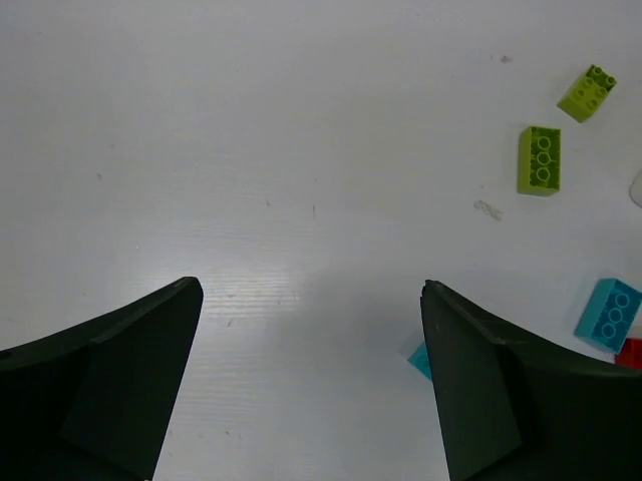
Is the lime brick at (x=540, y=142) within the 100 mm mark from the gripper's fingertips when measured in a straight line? No.
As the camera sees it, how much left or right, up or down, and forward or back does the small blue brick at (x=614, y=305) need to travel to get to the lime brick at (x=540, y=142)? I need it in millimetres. Left 55 mm, up 158 mm, forward 27 mm.
